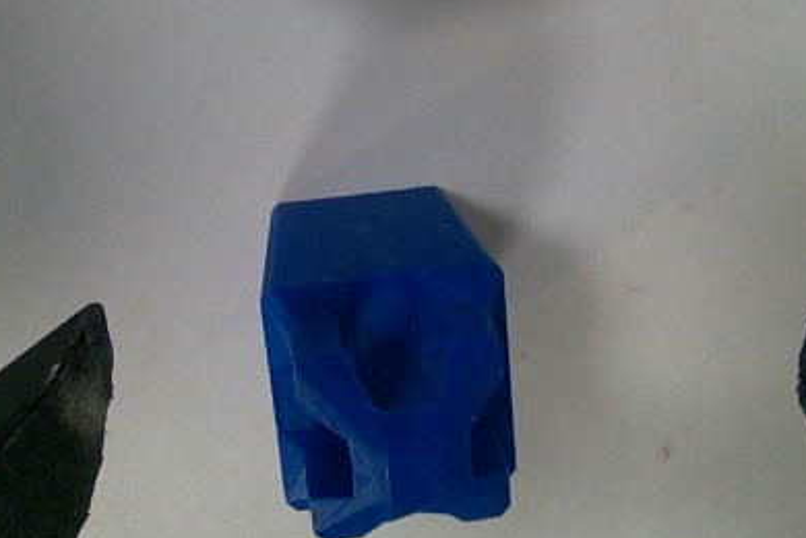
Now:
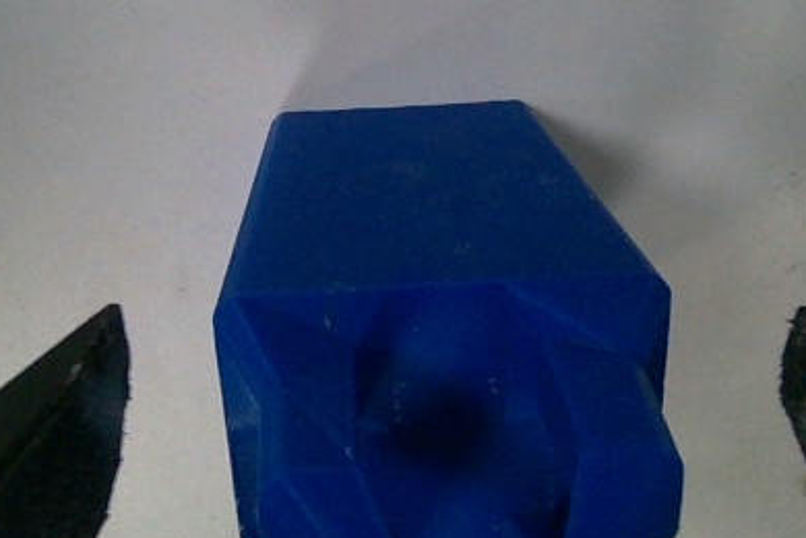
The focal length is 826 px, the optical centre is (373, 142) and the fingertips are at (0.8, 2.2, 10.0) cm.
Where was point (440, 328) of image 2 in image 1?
[382, 302]
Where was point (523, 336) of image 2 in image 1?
[425, 303]
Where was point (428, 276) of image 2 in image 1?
[373, 274]
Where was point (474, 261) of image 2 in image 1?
[398, 264]
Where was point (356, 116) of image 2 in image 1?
[327, 203]
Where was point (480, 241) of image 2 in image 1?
[402, 254]
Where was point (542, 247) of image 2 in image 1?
[435, 259]
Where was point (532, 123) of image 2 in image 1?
[441, 197]
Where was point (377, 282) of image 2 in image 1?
[346, 276]
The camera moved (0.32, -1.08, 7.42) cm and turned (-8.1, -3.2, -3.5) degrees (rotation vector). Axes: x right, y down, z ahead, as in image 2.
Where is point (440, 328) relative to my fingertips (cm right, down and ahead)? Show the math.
Same point in image 1: (382, 302)
Lens distortion: small
Corrected for the turn = (382, 302) rotated by (8.1, 3.2, 3.5) degrees = (422, 185)
Shift in y = 185 - 328 = -143 px
Pixels from centre = 185 - 142 = 43 px
Depth = (focal length · move down - pixels from centre · move ahead) / shift = (826 · (-1.08) - 43 · 7.42) / (-143) = (-892.08 - 319.06) / (-143) = -1211.14 / (-143) = 8.5 cm
Right of the camera = (x - centre x) · depth / focal length = (440 - 373) · 8.5 / 826 = 0.7 cm
Down from the camera = (y - centre y) · depth / focal length = (328 - 142) · 8.5 / 826 = 1.9 cm
Offset = (right, down, depth) - fingertips = (0.7, 1.9, 8.5) - (0.8, 2.2, 10.0) = (-0.1, -0.3, -1.5) cm
Between the fingers? maybe
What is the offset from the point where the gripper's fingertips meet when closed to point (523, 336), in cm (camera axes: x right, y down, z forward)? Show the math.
Same point in image 1: (425, 303)
Lens distortion: small
Corrected for the turn = (425, 303) rotated by (8.1, 3.2, 3.5) degrees = (464, 189)
Shift in y = 189 - 336 = -147 px
Pixels from centre = 189 - 142 = 47 px
Depth = (focal length · move down - pixels from centre · move ahead) / shift = (826 · (-1.08) - 47 · 7.42) / (-147) = (-892.08 - 348.74) / (-147) = -1240.82 / (-147) = 8.4 cm
Right of the camera = (x - centre x) · depth / focal length = (523 - 373) · 8.4 / 826 = 1.5 cm
Down from the camera = (y - centre y) · depth / focal length = (336 - 142) · 8.4 / 826 = 2.0 cm
Offset = (right, down, depth) - fingertips = (1.5, 2.0, 8.4) - (0.8, 2.2, 10.0) = (0.7, -0.2, -1.6) cm
Between the fingers? maybe
